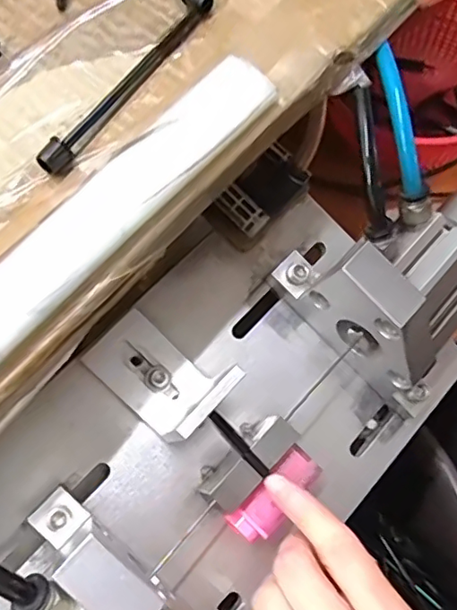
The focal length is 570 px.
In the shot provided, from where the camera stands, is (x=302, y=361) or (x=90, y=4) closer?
(x=90, y=4)

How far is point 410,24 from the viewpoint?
445 millimetres

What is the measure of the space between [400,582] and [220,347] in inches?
9.83

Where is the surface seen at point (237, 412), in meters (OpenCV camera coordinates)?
(0.005, 0.056, 0.291)

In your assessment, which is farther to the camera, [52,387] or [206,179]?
[52,387]

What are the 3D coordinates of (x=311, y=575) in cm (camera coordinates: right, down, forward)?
(3.3, 10.7, 21.9)

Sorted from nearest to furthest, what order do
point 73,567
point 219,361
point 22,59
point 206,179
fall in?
point 73,567 → point 206,179 → point 22,59 → point 219,361

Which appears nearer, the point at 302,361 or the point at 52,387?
the point at 52,387

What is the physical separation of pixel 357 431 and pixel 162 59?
20.6 centimetres

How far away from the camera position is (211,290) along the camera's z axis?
0.302m

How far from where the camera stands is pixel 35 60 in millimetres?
255

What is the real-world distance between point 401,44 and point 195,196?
31.1cm

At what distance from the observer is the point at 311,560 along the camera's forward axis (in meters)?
0.226

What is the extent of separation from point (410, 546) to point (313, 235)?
0.886 ft

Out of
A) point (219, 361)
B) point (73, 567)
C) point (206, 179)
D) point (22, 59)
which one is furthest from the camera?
point (219, 361)

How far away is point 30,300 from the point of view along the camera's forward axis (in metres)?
0.198

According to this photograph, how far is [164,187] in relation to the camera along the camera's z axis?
0.709 ft

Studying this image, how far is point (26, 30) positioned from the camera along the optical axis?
26.1 centimetres

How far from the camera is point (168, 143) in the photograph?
0.221m

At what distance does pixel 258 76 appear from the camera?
23.7 cm

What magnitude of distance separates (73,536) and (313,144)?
22.2 cm

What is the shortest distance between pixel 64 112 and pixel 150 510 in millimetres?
185

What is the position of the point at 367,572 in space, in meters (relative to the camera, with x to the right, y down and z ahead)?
(0.055, 0.105, 0.218)
